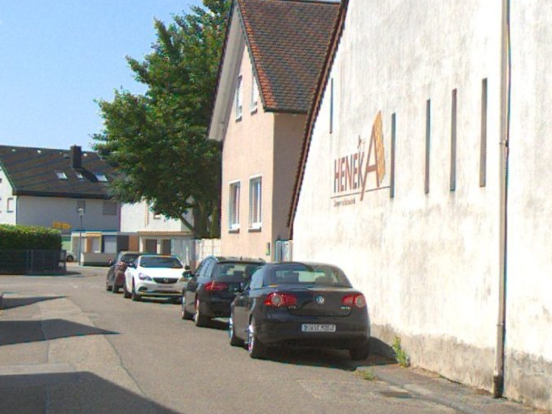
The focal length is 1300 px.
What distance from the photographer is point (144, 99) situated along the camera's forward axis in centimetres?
5178

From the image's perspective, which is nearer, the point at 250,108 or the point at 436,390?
the point at 436,390

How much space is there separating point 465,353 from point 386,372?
1756mm

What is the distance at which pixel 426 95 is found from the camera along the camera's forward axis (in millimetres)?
18147

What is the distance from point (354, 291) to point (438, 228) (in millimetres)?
2217

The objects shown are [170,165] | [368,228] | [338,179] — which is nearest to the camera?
[368,228]

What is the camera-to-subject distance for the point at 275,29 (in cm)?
3670

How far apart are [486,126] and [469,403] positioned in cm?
341

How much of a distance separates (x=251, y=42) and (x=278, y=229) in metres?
5.24

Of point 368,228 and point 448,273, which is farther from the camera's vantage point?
point 368,228

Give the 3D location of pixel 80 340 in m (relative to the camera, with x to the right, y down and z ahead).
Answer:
(-3.30, 2.15, 22.03)

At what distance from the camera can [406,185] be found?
1911cm

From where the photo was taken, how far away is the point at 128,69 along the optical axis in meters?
51.3

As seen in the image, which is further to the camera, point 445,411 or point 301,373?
point 301,373

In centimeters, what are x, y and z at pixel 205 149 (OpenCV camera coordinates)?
(-266, -203, 4948)

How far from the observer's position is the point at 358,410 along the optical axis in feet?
42.4

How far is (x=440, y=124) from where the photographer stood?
17407 millimetres

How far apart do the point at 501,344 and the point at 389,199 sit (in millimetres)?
5895

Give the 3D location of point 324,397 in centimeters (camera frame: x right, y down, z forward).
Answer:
(53, 198, 1420)

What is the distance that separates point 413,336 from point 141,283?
23.0 metres

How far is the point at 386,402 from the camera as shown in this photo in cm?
1396

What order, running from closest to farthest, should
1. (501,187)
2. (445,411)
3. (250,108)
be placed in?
(445,411)
(501,187)
(250,108)

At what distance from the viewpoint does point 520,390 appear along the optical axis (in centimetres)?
1408
